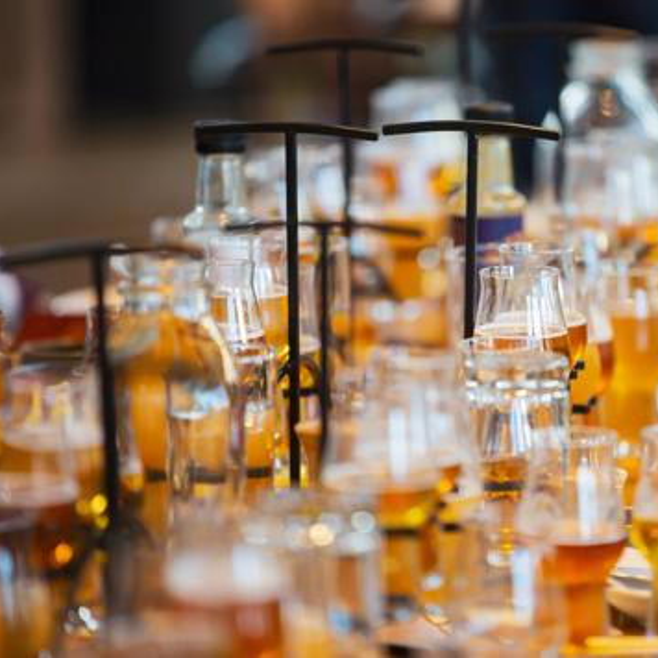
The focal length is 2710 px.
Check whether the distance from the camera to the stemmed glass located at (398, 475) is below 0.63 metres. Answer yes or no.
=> No
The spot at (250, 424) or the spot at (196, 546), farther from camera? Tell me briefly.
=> Farther: the spot at (250, 424)
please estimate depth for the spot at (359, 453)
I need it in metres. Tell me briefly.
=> Close to 1.53 metres.
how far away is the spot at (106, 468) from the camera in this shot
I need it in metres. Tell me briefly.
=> 1.59 metres from the camera.
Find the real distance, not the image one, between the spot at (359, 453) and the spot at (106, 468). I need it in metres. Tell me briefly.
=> Best guess: 0.16 metres.
